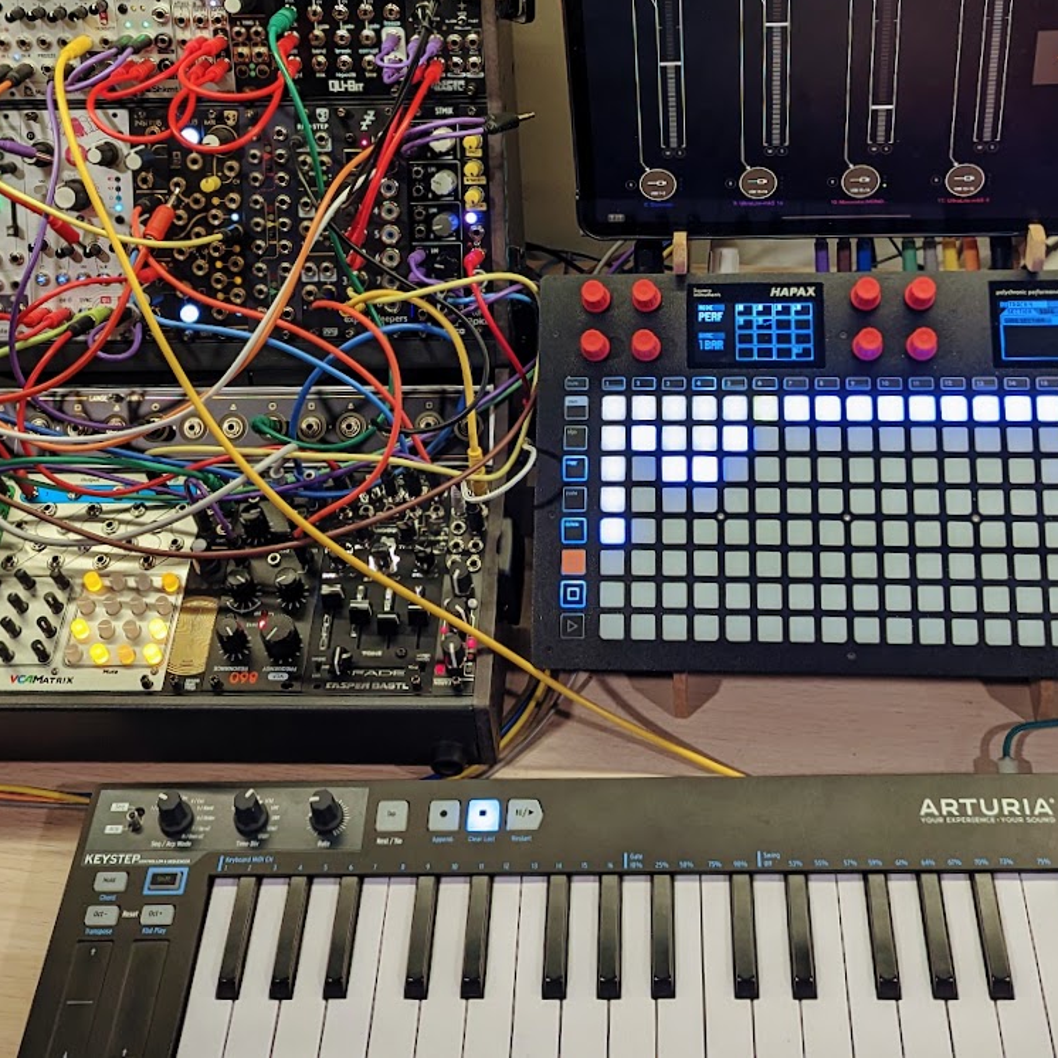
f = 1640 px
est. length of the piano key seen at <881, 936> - 5.5 cm
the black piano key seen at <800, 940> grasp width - 0.9 cm
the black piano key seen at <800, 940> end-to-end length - 5.4 cm
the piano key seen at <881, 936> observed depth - 70.0 cm
